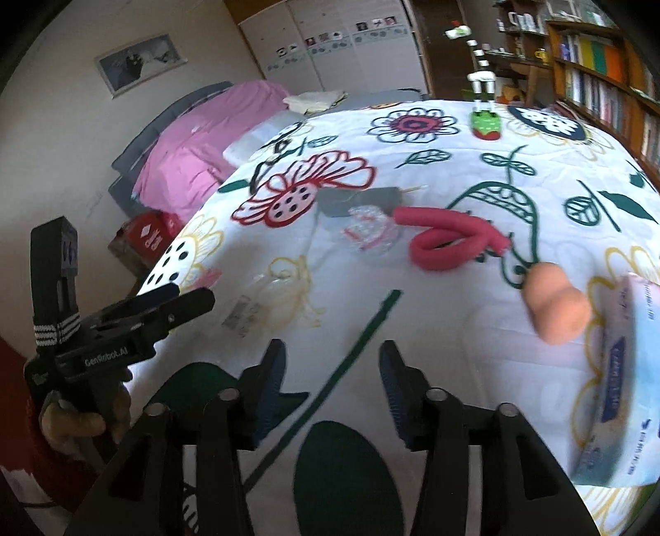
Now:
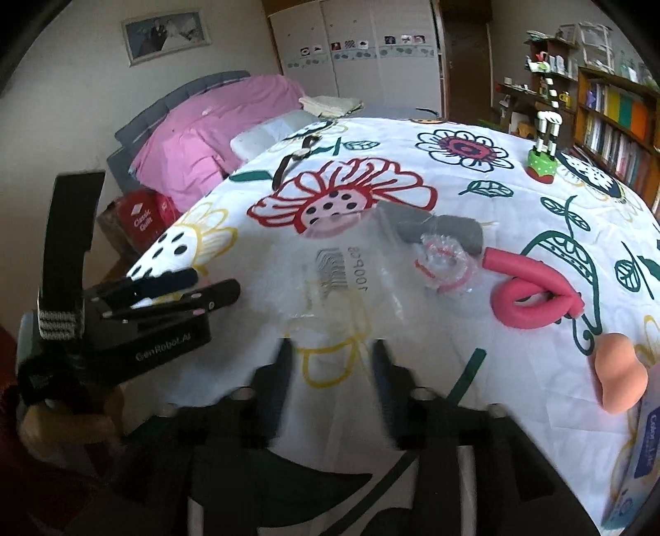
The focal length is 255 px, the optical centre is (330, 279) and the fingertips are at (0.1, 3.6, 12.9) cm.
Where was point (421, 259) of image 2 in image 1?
[351, 228]
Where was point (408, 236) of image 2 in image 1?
[338, 212]
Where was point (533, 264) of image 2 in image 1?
[439, 212]
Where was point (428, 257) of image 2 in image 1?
[358, 225]
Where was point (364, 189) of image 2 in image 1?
[316, 181]
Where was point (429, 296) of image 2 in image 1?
[355, 255]
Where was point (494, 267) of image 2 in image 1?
[403, 221]
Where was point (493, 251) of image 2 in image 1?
[400, 208]
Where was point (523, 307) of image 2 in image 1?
[437, 251]
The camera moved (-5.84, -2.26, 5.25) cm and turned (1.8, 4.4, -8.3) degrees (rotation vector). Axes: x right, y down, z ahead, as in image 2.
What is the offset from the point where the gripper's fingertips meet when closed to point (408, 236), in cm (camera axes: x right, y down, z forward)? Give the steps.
In image 1: (338, 212)
Lens distortion: small
Without the rotation = (338, 212) rotated by (-1.8, -4.4, 8.3) degrees = (327, 221)
Parallax in x = 327 - 408 = -81 px
Pixels from centre = 327 - 330 = -3 px
Depth = (focal length * move right - pixels from centre * move ahead) / parallax = (255 * (-5.84) - (-3) * 5.25) / (-81) = (-1489.2 - (-15.75)) / (-81) = -1473.45 / (-81) = 18.2 cm
Right of the camera ~ 5.7 cm
Down from the camera ~ -3.2 cm
Offset = (right, down, depth) - fingertips = (5.7, -3.2, 18.2) - (0.1, 3.6, 12.9) = (5.6, -6.8, 5.3) cm
If I closed now, would that point be between the fingertips? no
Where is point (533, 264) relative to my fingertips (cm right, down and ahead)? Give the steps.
In image 1: (439, 212)
Lens distortion: too large to triangulate
Estimated depth ~ 12.8 cm
Right of the camera ~ 13.4 cm
Down from the camera ~ -1.0 cm
Offset = (right, down, depth) - fingertips = (13.4, -1.0, 12.8) - (0.1, 3.6, 12.9) = (13.3, -4.6, -0.1) cm
If I closed now, would that point be between the fingertips? no
